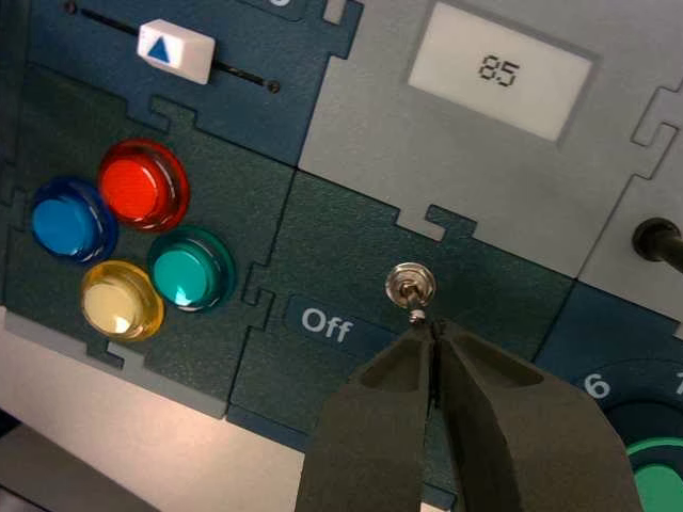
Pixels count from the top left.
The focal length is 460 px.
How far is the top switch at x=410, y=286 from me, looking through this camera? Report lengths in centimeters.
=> 15.5 centimeters.
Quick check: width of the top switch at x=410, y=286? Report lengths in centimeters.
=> 1.8 centimeters.
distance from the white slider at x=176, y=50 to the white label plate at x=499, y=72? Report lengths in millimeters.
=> 94 millimeters.
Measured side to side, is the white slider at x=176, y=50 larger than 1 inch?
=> No.
